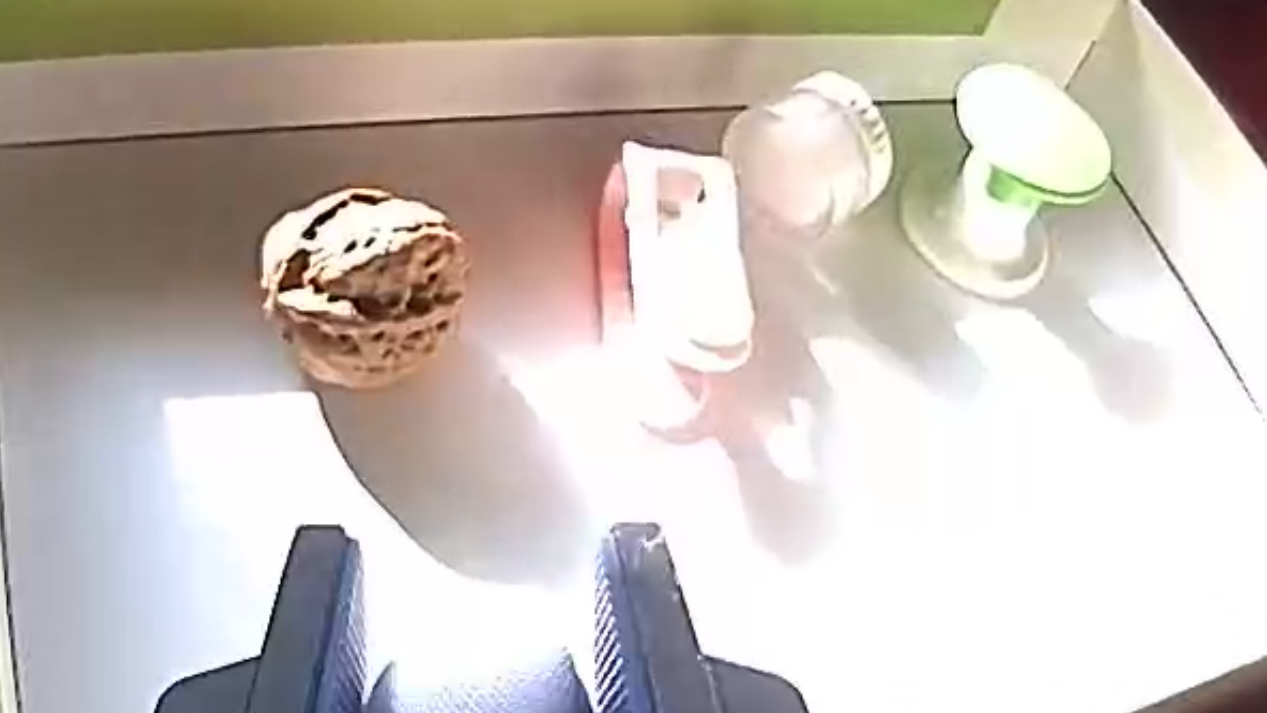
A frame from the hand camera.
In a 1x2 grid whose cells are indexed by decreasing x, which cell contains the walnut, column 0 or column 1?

column 1

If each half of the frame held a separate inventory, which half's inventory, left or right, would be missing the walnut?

right

